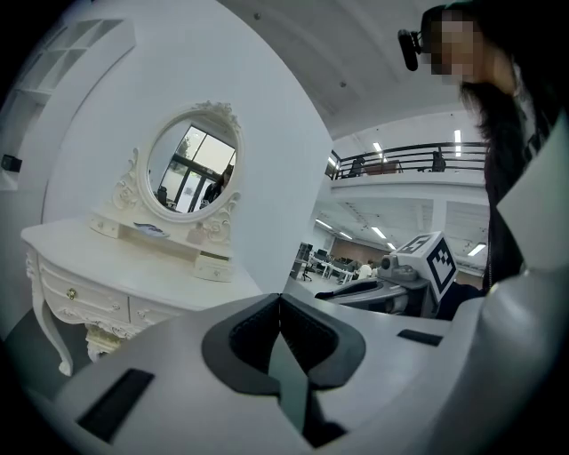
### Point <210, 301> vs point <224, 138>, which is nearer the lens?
Out of point <210, 301> and point <224, 138>, closest to the camera is point <210, 301>.

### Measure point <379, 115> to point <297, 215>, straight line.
As the crow flies, point <379, 115> to point <297, 215> is 167.4 inches.

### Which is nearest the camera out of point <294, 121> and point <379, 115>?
For point <294, 121> versus point <379, 115>, closer to the camera is point <294, 121>.

